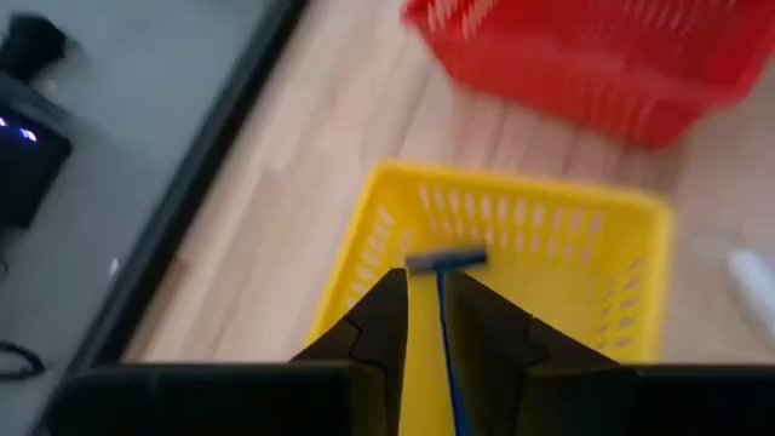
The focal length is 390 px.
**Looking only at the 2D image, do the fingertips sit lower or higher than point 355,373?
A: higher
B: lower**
A: higher

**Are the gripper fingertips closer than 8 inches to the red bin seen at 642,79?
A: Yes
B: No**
A: Yes

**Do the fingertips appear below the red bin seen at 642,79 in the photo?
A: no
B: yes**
B: yes

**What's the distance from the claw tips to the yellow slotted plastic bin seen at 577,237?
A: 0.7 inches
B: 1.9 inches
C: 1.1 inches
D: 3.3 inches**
D: 3.3 inches

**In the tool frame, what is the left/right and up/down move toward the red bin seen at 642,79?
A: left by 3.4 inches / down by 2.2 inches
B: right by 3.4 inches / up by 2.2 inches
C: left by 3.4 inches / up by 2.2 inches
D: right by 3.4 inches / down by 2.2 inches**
B: right by 3.4 inches / up by 2.2 inches

